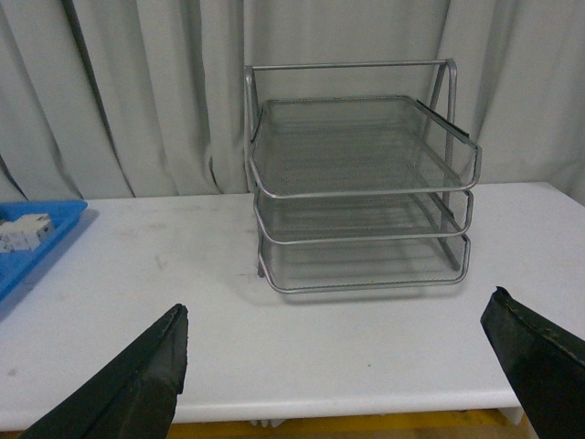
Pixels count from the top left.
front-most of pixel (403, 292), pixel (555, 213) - Pixel (403, 292).
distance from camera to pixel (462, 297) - 47.5 centimetres.
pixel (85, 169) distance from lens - 69.4 centimetres.
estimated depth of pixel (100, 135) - 65.5 centimetres.
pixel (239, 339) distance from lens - 42.7 centimetres.
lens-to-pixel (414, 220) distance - 63.5 centimetres.
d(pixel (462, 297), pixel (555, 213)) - 32.7 centimetres.
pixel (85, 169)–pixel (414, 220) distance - 62.2 centimetres.
